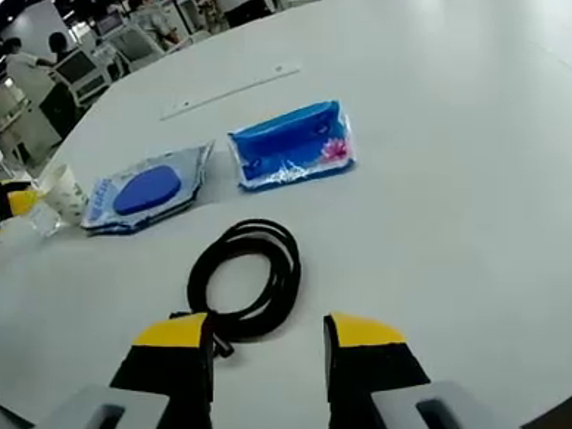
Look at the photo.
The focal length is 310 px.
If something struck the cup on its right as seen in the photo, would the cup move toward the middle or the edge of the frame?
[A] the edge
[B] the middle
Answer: A
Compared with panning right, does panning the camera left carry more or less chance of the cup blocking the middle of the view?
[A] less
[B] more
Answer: B
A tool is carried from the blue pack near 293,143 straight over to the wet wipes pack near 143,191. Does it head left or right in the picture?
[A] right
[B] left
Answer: B
